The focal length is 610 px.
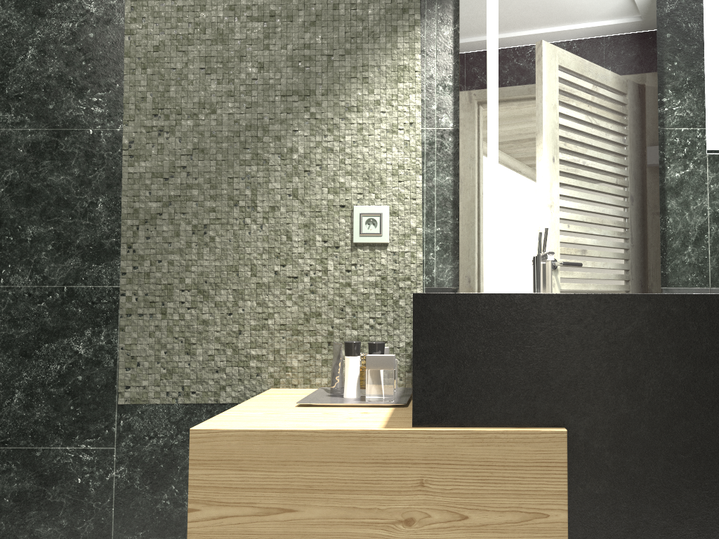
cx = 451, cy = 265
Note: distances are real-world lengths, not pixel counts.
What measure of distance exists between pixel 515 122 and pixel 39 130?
5.44 feet

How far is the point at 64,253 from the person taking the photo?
2123 millimetres

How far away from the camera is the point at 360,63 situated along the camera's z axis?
7.05 ft

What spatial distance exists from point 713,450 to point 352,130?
149cm

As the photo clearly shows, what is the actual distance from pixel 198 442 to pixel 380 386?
1233cm

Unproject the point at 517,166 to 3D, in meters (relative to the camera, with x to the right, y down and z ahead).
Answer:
(0.22, -0.33, 2.08)

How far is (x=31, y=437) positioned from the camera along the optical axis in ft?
6.85

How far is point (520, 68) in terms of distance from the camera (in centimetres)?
210

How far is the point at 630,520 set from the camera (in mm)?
1459

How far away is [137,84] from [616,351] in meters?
1.84

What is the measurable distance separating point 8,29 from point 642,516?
2574 millimetres

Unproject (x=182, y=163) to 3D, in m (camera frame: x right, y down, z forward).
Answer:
(-0.93, -0.35, 2.13)

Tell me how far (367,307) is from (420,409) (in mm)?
694

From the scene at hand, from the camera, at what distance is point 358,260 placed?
2.11 meters

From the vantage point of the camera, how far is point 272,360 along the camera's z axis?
2.09 meters

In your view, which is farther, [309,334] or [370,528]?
[309,334]

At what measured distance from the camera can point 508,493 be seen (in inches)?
56.7

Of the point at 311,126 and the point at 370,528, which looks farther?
the point at 311,126

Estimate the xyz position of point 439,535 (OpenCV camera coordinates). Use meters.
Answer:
(-0.03, 0.63, 1.44)

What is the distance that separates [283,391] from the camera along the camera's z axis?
2.03 metres

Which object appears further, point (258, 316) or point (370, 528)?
point (258, 316)
